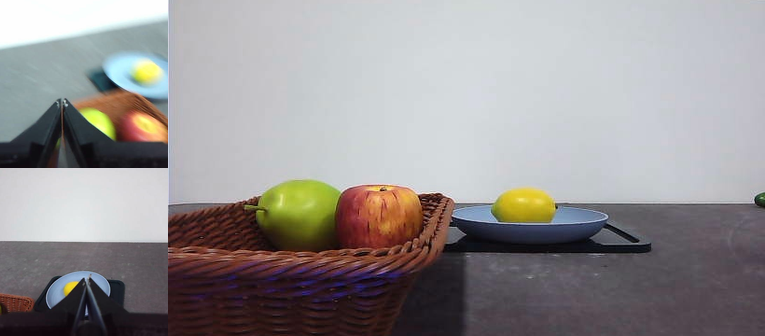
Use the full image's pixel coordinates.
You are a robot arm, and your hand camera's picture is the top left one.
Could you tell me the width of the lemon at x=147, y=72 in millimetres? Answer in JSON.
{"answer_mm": 72}
